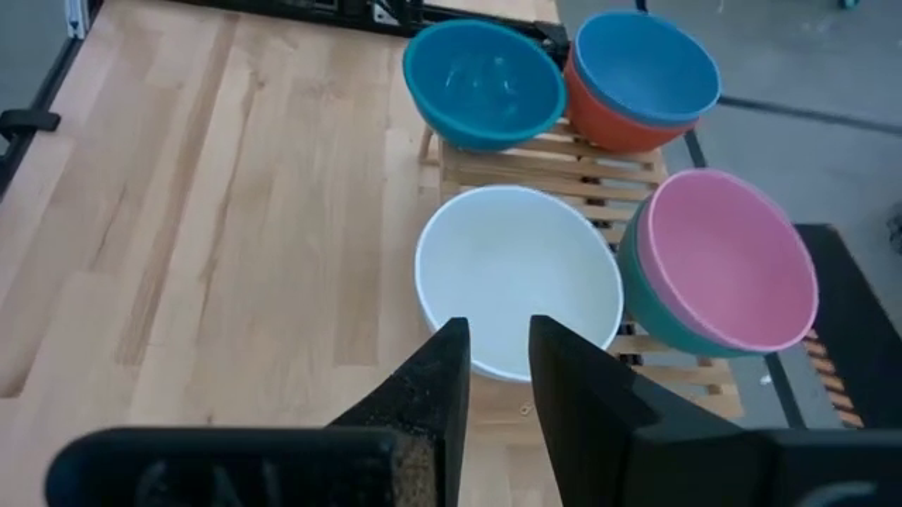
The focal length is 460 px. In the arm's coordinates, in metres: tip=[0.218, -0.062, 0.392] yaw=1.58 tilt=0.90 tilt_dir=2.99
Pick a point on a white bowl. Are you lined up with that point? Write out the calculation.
White bowl: pixel (515, 262)
Going straight down, the gripper lands at: (388, 474)
Offset right in the image ~ 0.078 m
Offset up in the image ~ 0.143 m
Image right, in the arm's axes = (cos(yaw), sin(yaw)) = (cos(1.58), sin(1.58)) = (-0.009, 1.000)
Image up, in the arm's axes = (-sin(yaw), cos(yaw)) = (-1.000, -0.009)
Move = offset right * image right + offset up * image up = 0.078 * (-0.009, 1.000) + 0.143 * (-1.000, -0.009) = (-0.144, 0.077) m
Goal = tip + move = (0.218, -0.062) + (-0.144, 0.077) = (0.074, 0.015) m
Distance to move = sqrt((-0.144)**2 + 0.077**2) = 0.163 m
Lined up (within 0.02 m)? 0.163 >= 0.02, so no
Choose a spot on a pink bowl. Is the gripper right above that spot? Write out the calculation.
Pink bowl: pixel (725, 259)
Going straight down, the gripper lands at: (388, 474)
Offset right in the image ~ 0.262 m
Offset up in the image ~ 0.156 m
Image right, in the arm's axes = (cos(yaw), sin(yaw)) = (cos(1.58), sin(1.58)) = (-0.009, 1.000)
Image up, in the arm's axes = (-sin(yaw), cos(yaw)) = (-1.000, -0.009)
Move = offset right * image right + offset up * image up = 0.262 * (-0.009, 1.000) + 0.156 * (-1.000, -0.009) = (-0.158, 0.261) m
Goal = tip + move = (0.218, -0.062) + (-0.158, 0.261) = (0.060, 0.199) m
Distance to move = sqrt((-0.158)**2 + 0.261**2) = 0.305 m
Lined up (within 0.02 m)? 0.305 >= 0.02, so no
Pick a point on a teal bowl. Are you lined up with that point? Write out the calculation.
Teal bowl: pixel (646, 309)
Going straight down, the gripper lands at: (388, 474)
Offset right in the image ~ 0.172 m
Offset up in the image ~ 0.100 m
Image right, in the arm's axes = (cos(yaw), sin(yaw)) = (cos(1.58), sin(1.58)) = (-0.009, 1.000)
Image up, in the arm's axes = (-sin(yaw), cos(yaw)) = (-1.000, -0.009)
Move = offset right * image right + offset up * image up = 0.172 * (-0.009, 1.000) + 0.100 * (-1.000, -0.009) = (-0.102, 0.171) m
Goal = tip + move = (0.218, -0.062) + (-0.102, 0.171) = (0.116, 0.109) m
Distance to move = sqrt((-0.102)**2 + 0.171**2) = 0.199 m
Lined up (within 0.02 m)? 0.199 >= 0.02, so no
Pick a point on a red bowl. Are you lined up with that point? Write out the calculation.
Red bowl: pixel (609, 128)
Going straight down, the gripper lands at: (388, 474)
Offset right in the image ~ 0.174 m
Offset up in the image ~ 0.285 m
Image right, in the arm's axes = (cos(yaw), sin(yaw)) = (cos(1.58), sin(1.58)) = (-0.009, 1.000)
Image up, in the arm's axes = (-sin(yaw), cos(yaw)) = (-1.000, -0.009)
Move = offset right * image right + offset up * image up = 0.174 * (-0.009, 1.000) + 0.285 * (-1.000, -0.009) = (-0.287, 0.171) m
Goal = tip + move = (0.218, -0.062) + (-0.287, 0.171) = (-0.069, 0.109) m
Distance to move = sqrt((-0.287)**2 + 0.171**2) = 0.334 m
Lined up (within 0.02 m)? 0.334 >= 0.02, so no
